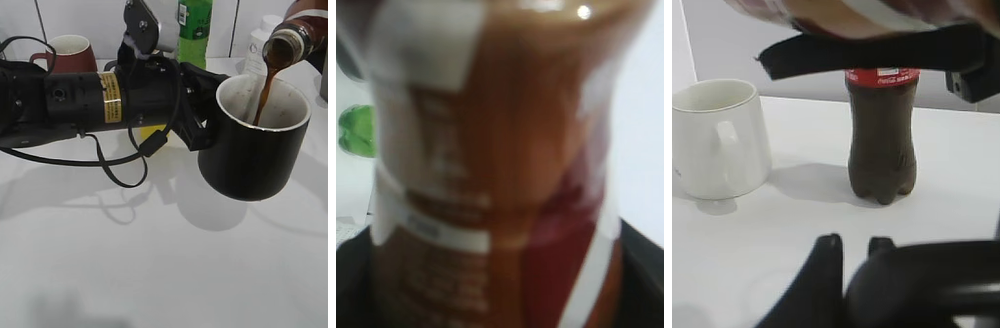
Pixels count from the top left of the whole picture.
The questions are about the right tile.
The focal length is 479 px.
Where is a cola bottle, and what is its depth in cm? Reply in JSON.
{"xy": [881, 133], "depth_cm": 40.5}
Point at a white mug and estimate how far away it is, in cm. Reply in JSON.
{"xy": [718, 140], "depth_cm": 41.9}
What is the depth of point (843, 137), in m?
0.556
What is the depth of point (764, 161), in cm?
46.7
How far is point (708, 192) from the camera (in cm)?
44.3
